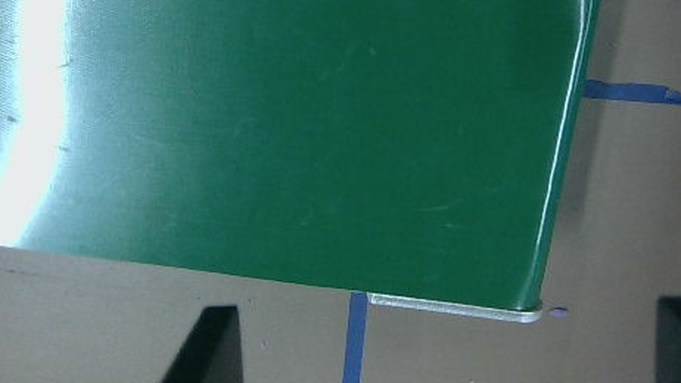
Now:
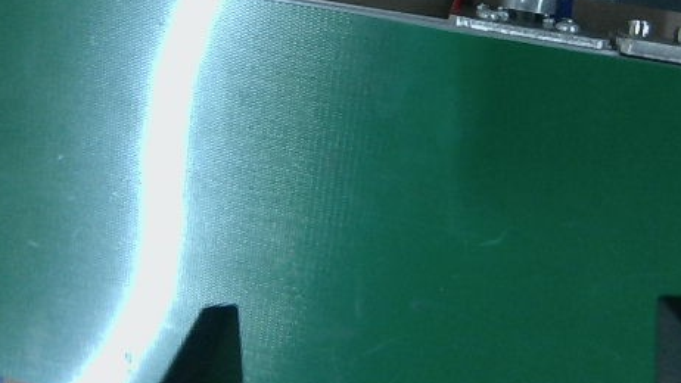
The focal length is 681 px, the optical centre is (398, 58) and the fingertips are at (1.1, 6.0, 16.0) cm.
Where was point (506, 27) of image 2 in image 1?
out of view
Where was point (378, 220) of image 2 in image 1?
[236, 90]
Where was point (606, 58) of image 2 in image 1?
out of view
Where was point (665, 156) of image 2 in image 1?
[455, 35]
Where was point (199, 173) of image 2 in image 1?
[80, 57]
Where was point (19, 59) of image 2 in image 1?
out of view
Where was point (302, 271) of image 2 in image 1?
[174, 133]
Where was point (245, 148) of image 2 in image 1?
[120, 36]
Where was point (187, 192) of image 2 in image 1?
[70, 73]
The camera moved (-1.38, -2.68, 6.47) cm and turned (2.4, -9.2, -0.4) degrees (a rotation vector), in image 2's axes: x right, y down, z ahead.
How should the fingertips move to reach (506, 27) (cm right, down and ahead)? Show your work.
Same point in image 1: out of view, so can't triangulate
Depth ≈ 20.9 cm
Right of the camera = (x - centre x) · depth / focal length = (506 - 398) · 20.9 / 681 = 3.3 cm
Down from the camera = (y - centre y) · depth / focal length = (27 - 58) · 20.9 / 681 = -1.0 cm
Offset = (right, down, depth) - fingertips = (3.3, -1.0, 20.9) - (1.1, 6.0, 16.0) = (2.2, -7.0, 4.9) cm
Is that point where the fingertips would close? no
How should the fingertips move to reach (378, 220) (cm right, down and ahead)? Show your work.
Same point in image 1: (236, 90)
Lens distortion: small
Without the rotation = (236, 90) rotated by (-2.4, 9.2, 0.4) degrees = (348, 117)
Disparity in y = 117 - 220 = -103 px
Pixels from centre = 117 - 58 = 59 px
Depth = (focal length · move down - pixels from centre · move ahead) / disparity = (681 · (-2.68) - 59 · 6.47) / (-103) = (-1825.08 - 381.73) / (-103) = -2206.81 / (-103) = 21.4 cm
Right of the camera = (x - centre x) · depth / focal length = (378 - 398) · 21.4 / 681 = -0.6 cm
Down from the camera = (y - centre y) · depth / focal length = (220 - 58) · 21.4 / 681 = 5.1 cm
Offset = (right, down, depth) - fingertips = (-0.6, 5.1, 21.4) - (1.1, 6.0, 16.0) = (-1.7, -0.9, 5.4) cm
Is that point where the fingertips would close? no
